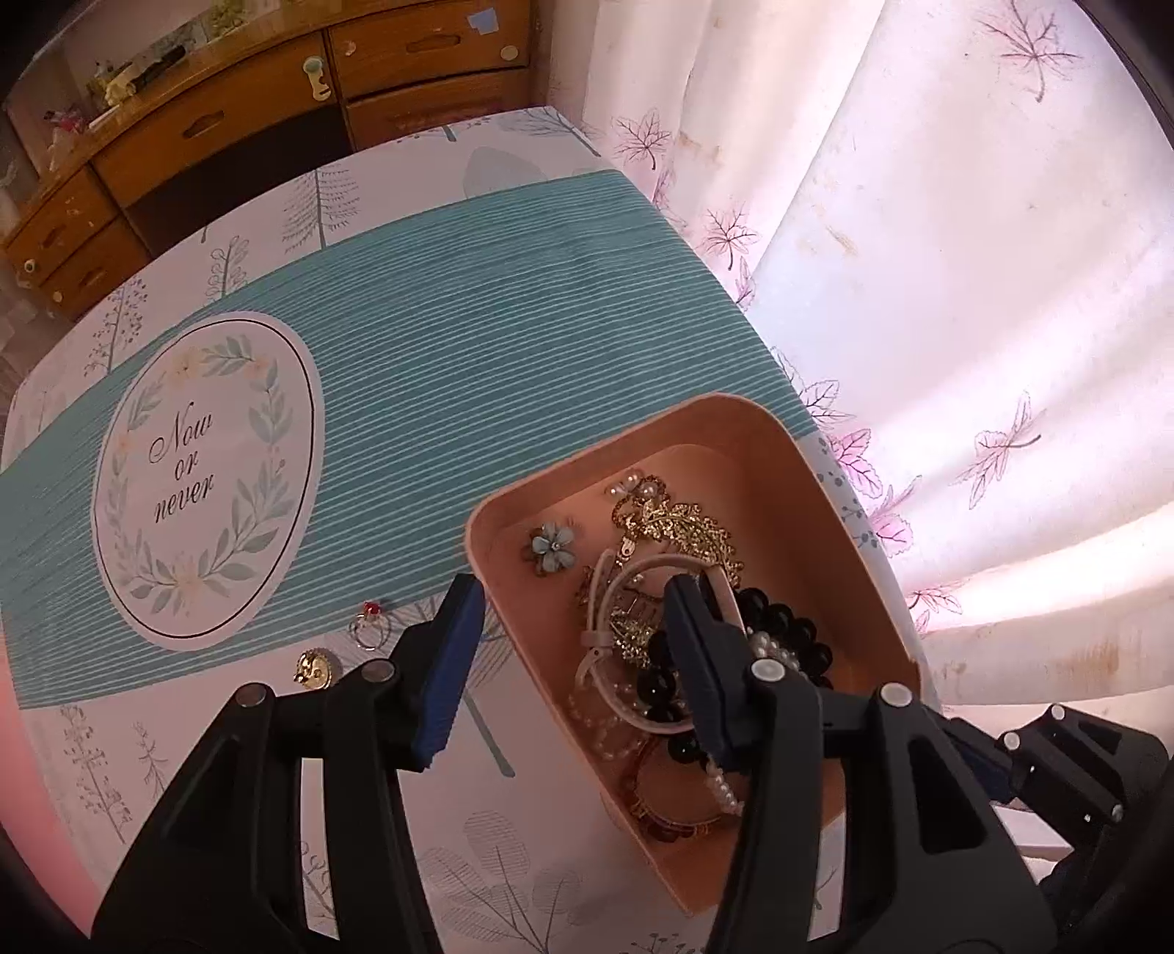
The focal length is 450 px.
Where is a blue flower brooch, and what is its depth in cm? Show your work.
Position in the image: (549, 549)
Edge pixels: (549, 522), (552, 573)
Apparent span = sqrt((552 - 549)^2 + (573 - 522)^2) = 51 px
Real span: about 2.0 cm
Distance = focal length * real span / apparent span = 450 * 2.0 / 51 = 17.6 cm
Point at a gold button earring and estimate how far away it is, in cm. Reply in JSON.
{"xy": [314, 668], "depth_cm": 15.9}
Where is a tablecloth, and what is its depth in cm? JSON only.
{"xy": [441, 331], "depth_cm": 22.2}
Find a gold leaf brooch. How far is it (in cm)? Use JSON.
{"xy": [683, 525], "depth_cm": 19.0}
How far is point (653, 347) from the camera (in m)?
0.23
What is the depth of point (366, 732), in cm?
6.0
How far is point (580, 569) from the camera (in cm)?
18.5
